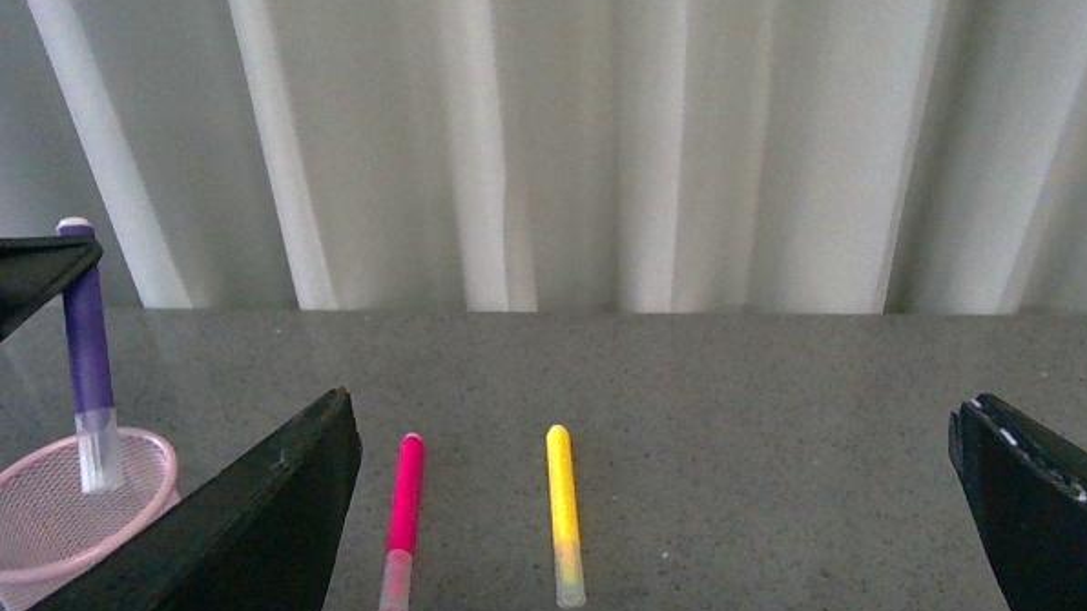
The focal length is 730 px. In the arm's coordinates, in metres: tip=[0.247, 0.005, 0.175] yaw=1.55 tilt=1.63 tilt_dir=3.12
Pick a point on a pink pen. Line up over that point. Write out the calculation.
Pink pen: pixel (411, 456)
Spot straight below the gripper: below the picture
Offset right in the picture: about -0.131 m
Offset up in the picture: about 0.284 m
Picture right, in the arm's axes = (cos(yaw), sin(yaw)) = (cos(1.55), sin(1.55)) = (0.021, 1.000)
Picture up, in the arm's axes = (-sin(yaw), cos(yaw)) = (-1.000, 0.021)
Move = offset right * picture right + offset up * picture up = -0.131 * (0.021, 1.000) + 0.284 * (-1.000, 0.021) = (-0.287, -0.125) m
New position = tip + move = (0.247, 0.005) + (-0.287, -0.125) = (-0.040, -0.120) m
Distance to move = sqrt((-0.287)^2 + (-0.125)^2) = 0.313 m
Lined up to begin with (within 0.02 m)? 0.313 >= 0.02, so no
